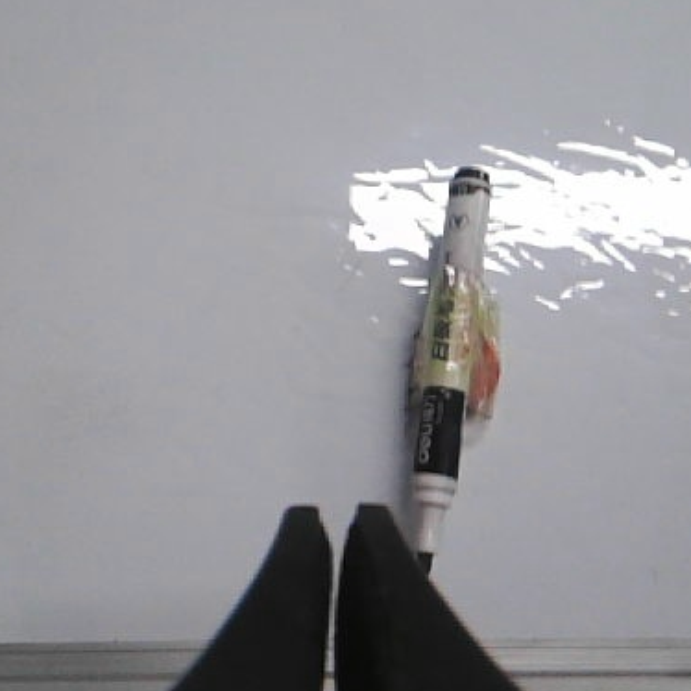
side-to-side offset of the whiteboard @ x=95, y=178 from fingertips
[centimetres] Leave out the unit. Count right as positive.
-9
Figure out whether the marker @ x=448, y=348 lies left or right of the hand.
right
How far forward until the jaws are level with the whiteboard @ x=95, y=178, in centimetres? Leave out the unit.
24
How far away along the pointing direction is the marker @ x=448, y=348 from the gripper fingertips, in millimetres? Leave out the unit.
181
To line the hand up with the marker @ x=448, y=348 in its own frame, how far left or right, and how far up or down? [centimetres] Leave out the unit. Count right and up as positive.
[4, -5]
